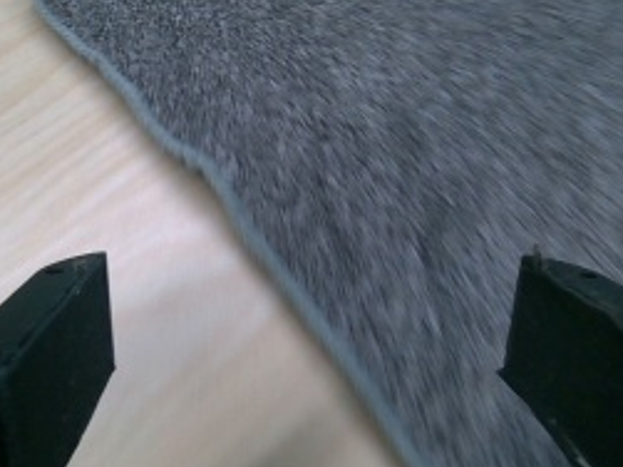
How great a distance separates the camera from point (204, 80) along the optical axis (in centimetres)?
20.5

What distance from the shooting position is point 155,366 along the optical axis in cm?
15.4

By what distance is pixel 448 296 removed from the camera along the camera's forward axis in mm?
175

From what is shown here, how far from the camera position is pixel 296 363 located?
0.16 metres

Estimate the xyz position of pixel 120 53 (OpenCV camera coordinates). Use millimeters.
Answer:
(-75, -70, 208)

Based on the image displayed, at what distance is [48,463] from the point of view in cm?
7.0

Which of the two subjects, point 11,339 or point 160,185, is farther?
point 160,185

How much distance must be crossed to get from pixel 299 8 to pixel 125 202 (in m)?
0.11

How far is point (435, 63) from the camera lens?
0.22 meters

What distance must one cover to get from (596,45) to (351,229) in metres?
0.14

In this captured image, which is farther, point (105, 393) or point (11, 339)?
point (105, 393)

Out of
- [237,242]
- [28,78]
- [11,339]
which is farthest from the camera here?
[28,78]

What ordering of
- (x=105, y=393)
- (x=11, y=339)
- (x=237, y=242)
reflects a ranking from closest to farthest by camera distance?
(x=11, y=339) < (x=105, y=393) < (x=237, y=242)

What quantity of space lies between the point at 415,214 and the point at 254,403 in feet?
0.27

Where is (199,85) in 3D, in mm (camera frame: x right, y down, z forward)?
(-43, -56, 204)

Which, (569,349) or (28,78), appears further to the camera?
(28,78)

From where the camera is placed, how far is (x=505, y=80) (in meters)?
0.22

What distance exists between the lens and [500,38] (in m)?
0.23

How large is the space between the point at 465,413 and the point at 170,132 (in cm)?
13.5

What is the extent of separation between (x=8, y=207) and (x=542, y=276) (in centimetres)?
16.2

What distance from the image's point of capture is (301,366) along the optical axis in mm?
160

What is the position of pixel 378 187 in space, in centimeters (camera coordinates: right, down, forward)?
(2.3, -1.6, 19.1)
